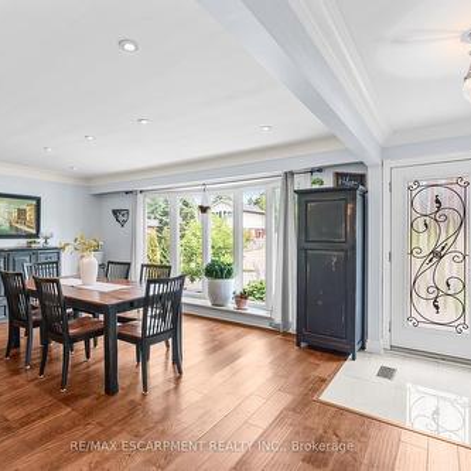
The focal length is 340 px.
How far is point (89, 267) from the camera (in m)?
3.854
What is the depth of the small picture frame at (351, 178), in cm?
394.9
